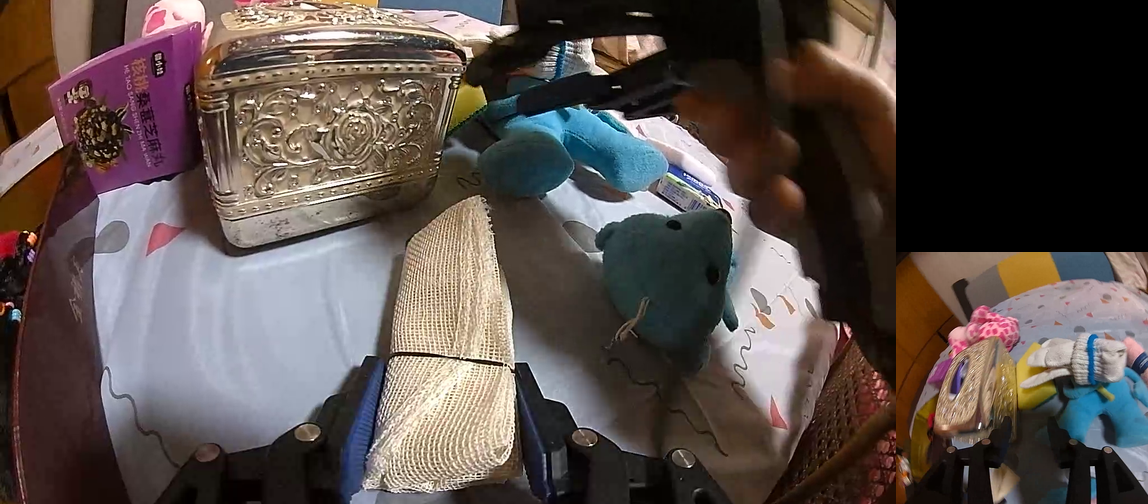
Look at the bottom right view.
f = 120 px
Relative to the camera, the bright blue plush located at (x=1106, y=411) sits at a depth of 11.7 cm.
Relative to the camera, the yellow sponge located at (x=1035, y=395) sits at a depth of 17.2 cm.
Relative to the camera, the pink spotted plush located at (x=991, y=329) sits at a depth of 26.5 cm.
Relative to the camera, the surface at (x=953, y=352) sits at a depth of 29.5 cm.
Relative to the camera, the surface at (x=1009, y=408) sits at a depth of 16.4 cm.
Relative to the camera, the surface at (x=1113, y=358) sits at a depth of 7.8 cm.
